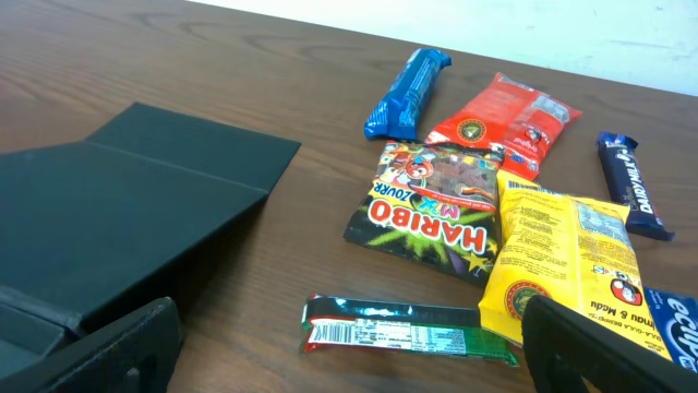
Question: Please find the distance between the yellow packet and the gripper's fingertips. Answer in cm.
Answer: 21.4 cm in a straight line.

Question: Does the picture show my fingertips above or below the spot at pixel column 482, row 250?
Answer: The fingertips appear below the spot at pixel column 482, row 250 in the picture.

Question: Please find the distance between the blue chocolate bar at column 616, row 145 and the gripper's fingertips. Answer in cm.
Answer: 41.2 cm in a straight line.

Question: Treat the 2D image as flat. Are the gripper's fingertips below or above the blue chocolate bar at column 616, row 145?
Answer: In the 2D image, the gripper's fingertips are below the blue chocolate bar at column 616, row 145.

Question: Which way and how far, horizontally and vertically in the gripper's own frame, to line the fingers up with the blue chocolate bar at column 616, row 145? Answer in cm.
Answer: You'd move 28.8 cm right and 3.6 cm down.

